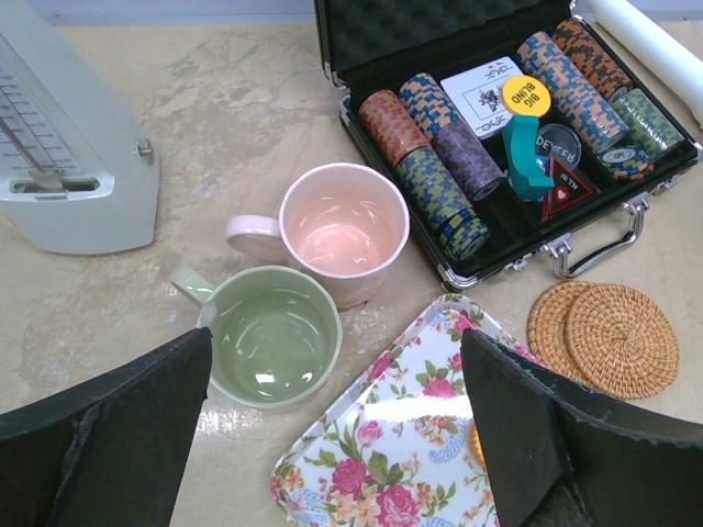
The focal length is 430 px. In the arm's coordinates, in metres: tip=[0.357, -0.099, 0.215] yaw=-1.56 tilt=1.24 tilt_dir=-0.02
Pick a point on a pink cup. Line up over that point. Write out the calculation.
Pink cup: pixel (341, 231)
Spot straight below the gripper: (328, 381)
Offset right in the picture ~ 0.010 m
Offset up in the picture ~ 0.137 m
Picture right, in the arm's axes = (cos(yaw), sin(yaw)) = (cos(-1.56), sin(-1.56)) = (0.011, -1.000)
Picture up, in the arm's axes = (-sin(yaw), cos(yaw)) = (1.000, 0.011)
Move = offset right * picture right + offset up * picture up = 0.010 * (0.011, -1.000) + 0.137 * (1.000, 0.011) = (0.137, -0.008) m
Target = tip + move = (0.357, -0.099) + (0.137, -0.008) = (0.494, -0.107) m
Length of the move = sqrt(0.137**2 + (-0.008)**2) = 0.137 m
Lined up before moving (within 0.02 m)? 0.137 >= 0.02, so no
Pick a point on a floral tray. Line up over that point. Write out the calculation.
Floral tray: pixel (387, 460)
Spot straight below the gripper: (328, 381)
Offset right in the picture ~ 0.047 m
Offset up in the picture ~ -0.045 m
Picture right, in the arm's axes = (cos(yaw), sin(yaw)) = (cos(-1.56), sin(-1.56)) = (0.011, -1.000)
Picture up, in the arm's axes = (-sin(yaw), cos(yaw)) = (1.000, 0.011)
Move = offset right * picture right + offset up * picture up = 0.047 * (0.011, -1.000) + (-0.045) * (1.000, 0.011) = (-0.044, -0.047) m
Target = tip + move = (0.357, -0.099) + (-0.044, -0.047) = (0.313, -0.146) m
Length of the move = sqrt((-0.044)**2 + (-0.047)**2) = 0.064 m
Lined up before moving (within 0.02 m)? 0.064 >= 0.02, so no
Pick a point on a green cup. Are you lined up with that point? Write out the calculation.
Green cup: pixel (271, 318)
Spot straight below the gripper: (328, 381)
Offset right in the picture ~ -0.043 m
Offset up in the picture ~ 0.058 m
Picture right, in the arm's axes = (cos(yaw), sin(yaw)) = (cos(-1.56), sin(-1.56)) = (0.011, -1.000)
Picture up, in the arm's axes = (-sin(yaw), cos(yaw)) = (1.000, 0.011)
Move = offset right * picture right + offset up * picture up = -0.043 * (0.011, -1.000) + 0.058 * (1.000, 0.011) = (0.058, 0.044) m
Target = tip + move = (0.357, -0.099) + (0.058, 0.044) = (0.415, -0.055) m
Length of the move = sqrt(0.058**2 + 0.044**2) = 0.073 m
Lined up (within 0.02 m)? 0.073 >= 0.02, so no
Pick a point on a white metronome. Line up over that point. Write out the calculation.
White metronome: pixel (79, 159)
Spot straight below the gripper: (328, 381)
Offset right in the picture ~ -0.170 m
Offset up in the picture ~ 0.144 m
Picture right, in the arm's axes = (cos(yaw), sin(yaw)) = (cos(-1.56), sin(-1.56)) = (0.011, -1.000)
Picture up, in the arm's axes = (-sin(yaw), cos(yaw)) = (1.000, 0.011)
Move = offset right * picture right + offset up * picture up = -0.170 * (0.011, -1.000) + 0.144 * (1.000, 0.011) = (0.142, 0.172) m
Target = tip + move = (0.357, -0.099) + (0.142, 0.172) = (0.499, 0.073) m
Length of the move = sqrt(0.142**2 + 0.172**2) = 0.223 m
Lined up before moving (within 0.02 m)? 0.223 >= 0.02, so no
